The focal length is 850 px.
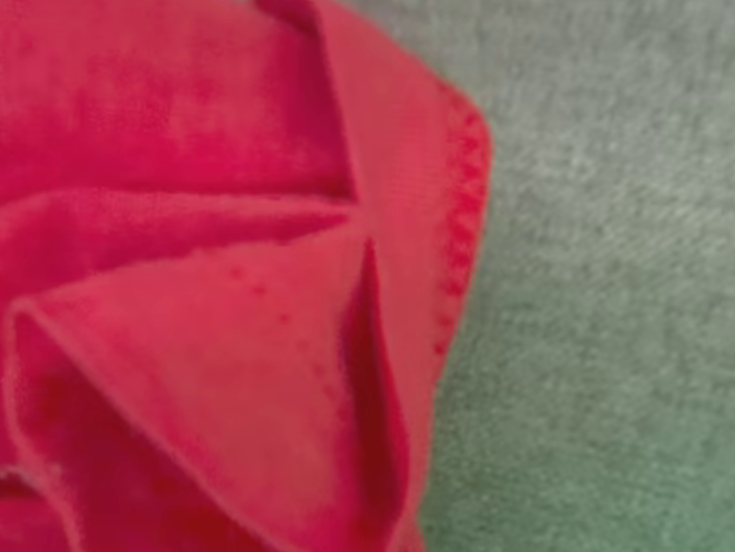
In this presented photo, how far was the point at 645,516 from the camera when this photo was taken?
3.42 inches

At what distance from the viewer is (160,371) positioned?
6.7cm

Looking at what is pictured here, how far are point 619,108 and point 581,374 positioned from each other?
0.085 feet

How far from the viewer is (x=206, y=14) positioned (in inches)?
3.03

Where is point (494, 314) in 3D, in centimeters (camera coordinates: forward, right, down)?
(8.7, 1.2, 0.4)

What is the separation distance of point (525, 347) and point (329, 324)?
0.079 ft

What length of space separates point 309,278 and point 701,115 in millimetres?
43

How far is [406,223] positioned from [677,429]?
3.5 cm

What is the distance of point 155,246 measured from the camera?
76 mm

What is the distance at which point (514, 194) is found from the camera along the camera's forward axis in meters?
0.087

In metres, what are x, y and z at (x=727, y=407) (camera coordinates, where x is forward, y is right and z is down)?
(0.087, 0.035, 0.013)

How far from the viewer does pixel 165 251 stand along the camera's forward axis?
0.249 ft

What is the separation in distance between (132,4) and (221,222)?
0.020 metres

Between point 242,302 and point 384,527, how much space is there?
0.023 meters

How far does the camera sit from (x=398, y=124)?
0.077 metres

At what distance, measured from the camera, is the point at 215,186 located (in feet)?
0.257

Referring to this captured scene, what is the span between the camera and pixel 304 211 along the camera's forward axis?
7.6cm

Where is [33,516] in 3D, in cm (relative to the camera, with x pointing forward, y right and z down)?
(8.1, -3.4, 2.4)
